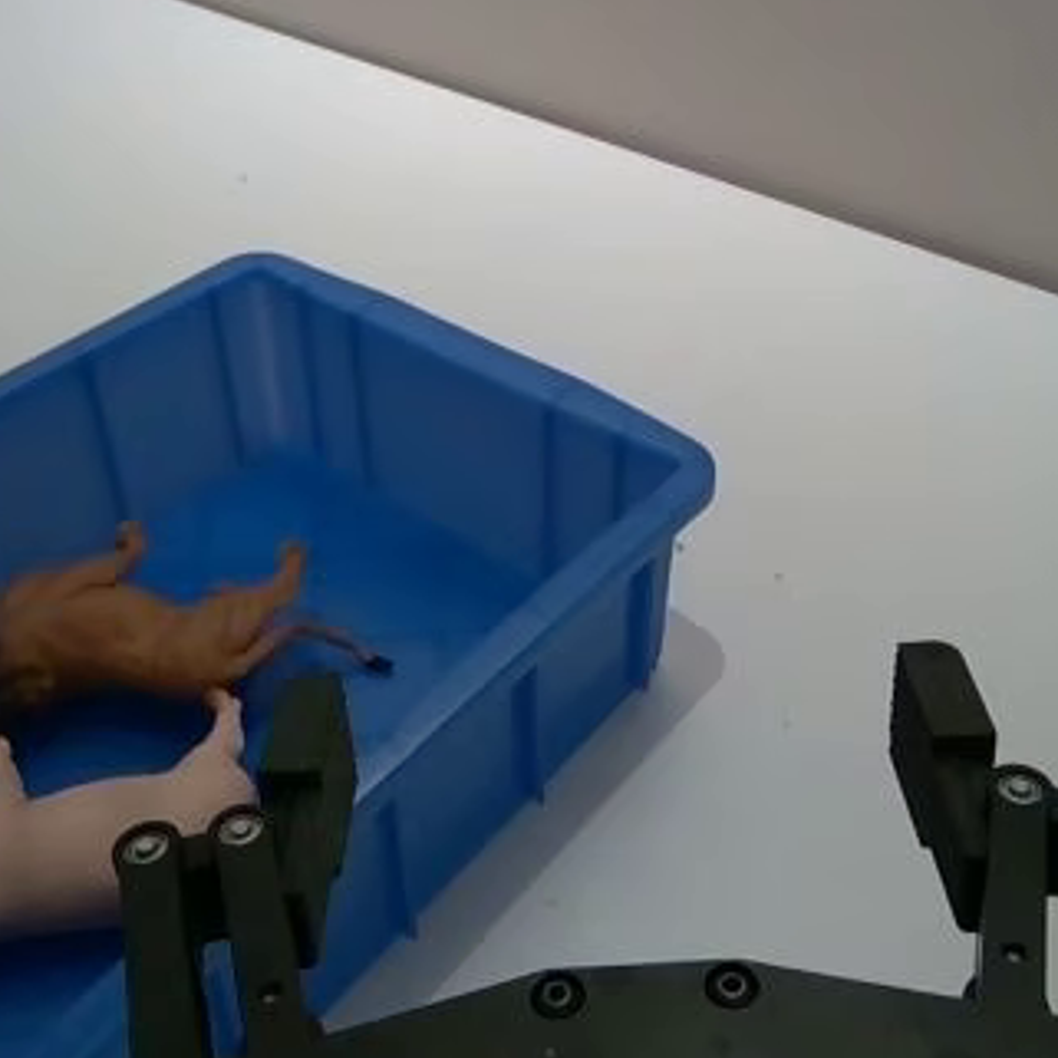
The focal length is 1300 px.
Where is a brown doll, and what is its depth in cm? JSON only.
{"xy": [113, 634], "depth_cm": 33.1}
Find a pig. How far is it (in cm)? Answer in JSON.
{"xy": [28, 852], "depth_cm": 27.9}
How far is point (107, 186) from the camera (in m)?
0.606
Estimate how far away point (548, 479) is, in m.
0.371
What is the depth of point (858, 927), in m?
0.307
